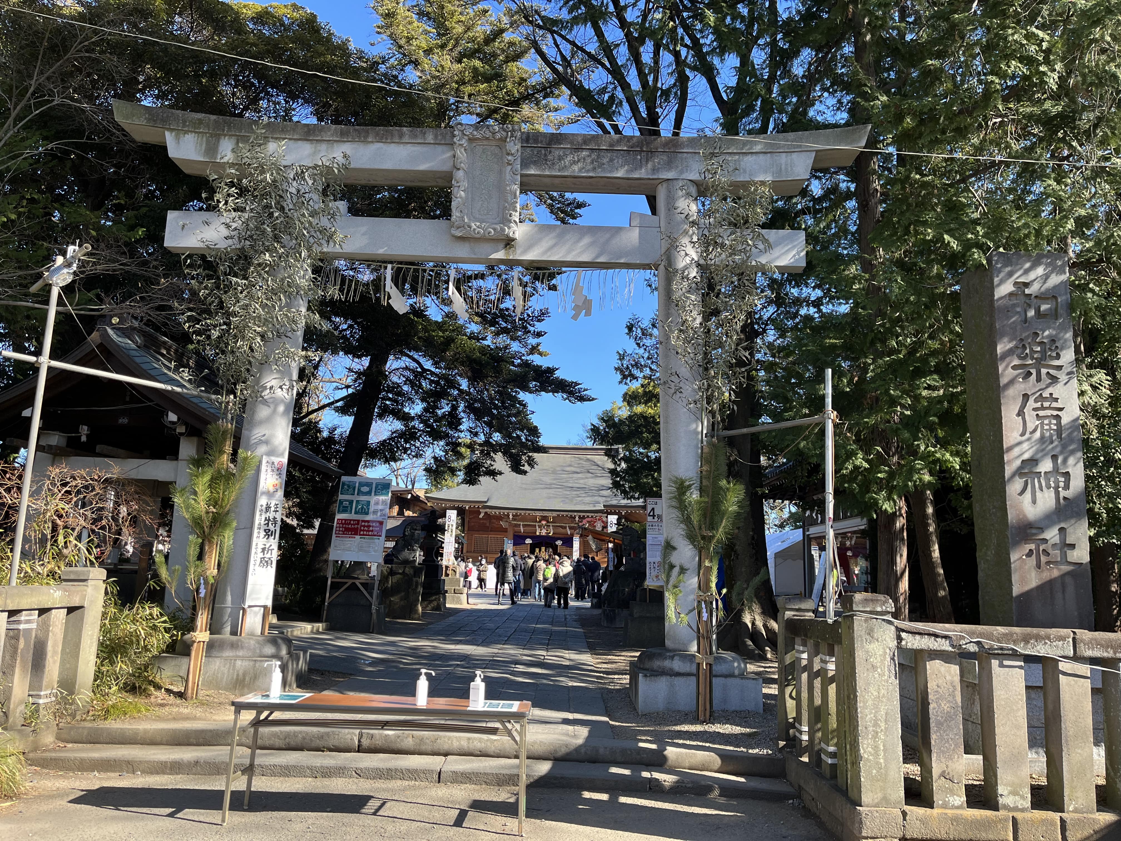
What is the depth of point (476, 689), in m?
4.766
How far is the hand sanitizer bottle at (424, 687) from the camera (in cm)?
477.3
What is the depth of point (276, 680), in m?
4.801
